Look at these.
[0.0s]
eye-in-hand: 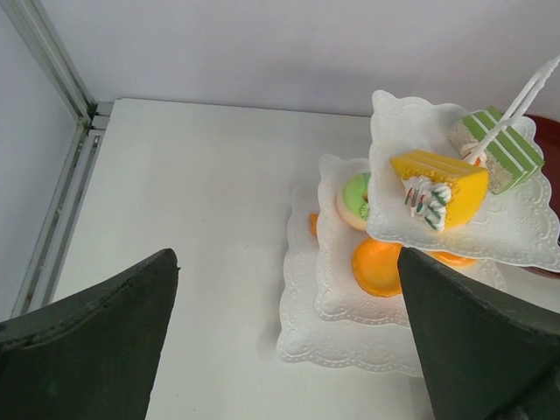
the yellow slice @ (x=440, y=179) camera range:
25 centimeters
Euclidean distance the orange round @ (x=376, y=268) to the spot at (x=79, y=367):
31 centimeters
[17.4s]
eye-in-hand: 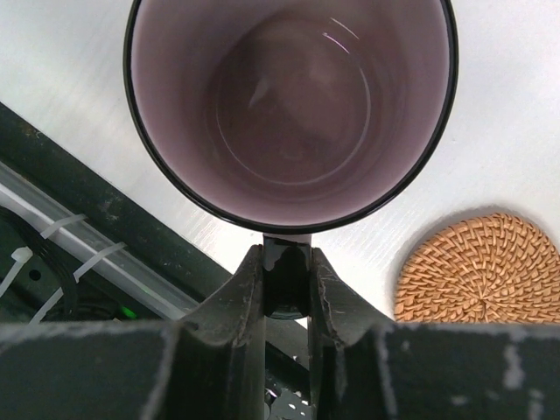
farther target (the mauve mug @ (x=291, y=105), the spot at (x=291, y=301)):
the mauve mug @ (x=291, y=105)
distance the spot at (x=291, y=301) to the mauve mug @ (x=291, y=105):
9 centimeters
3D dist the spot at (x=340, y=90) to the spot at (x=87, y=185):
14 centimeters
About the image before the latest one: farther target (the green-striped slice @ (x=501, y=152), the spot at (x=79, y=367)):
the green-striped slice @ (x=501, y=152)
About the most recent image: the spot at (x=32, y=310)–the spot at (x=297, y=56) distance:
19 centimeters
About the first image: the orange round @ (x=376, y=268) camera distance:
36 centimeters
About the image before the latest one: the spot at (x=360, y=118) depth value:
65 centimeters
